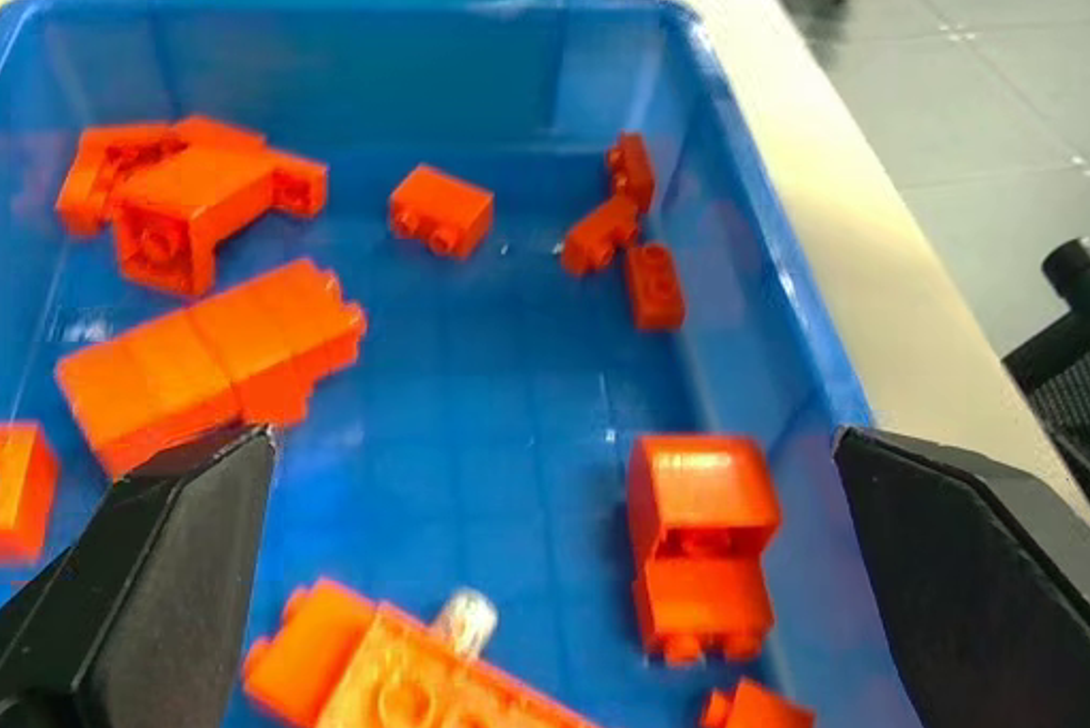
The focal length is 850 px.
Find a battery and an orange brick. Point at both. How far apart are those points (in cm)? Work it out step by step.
Battery: at (468, 622), depth: about 19.2 cm
Orange brick: at (446, 718), depth: about 16.8 cm
Gap across the image: about 1.4 cm
Depth gap = 19.2 - 16.8 = 2.4 cm
Total distance = sqrt(gap across the image^2 + depth gap^2) = sqrt(1.4^2 + 2.4^2) = 2.8 cm
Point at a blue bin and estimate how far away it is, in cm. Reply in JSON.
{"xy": [777, 304], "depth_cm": 20.7}
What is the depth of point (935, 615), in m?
0.08
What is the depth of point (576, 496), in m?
0.23
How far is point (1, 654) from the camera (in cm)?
6.0
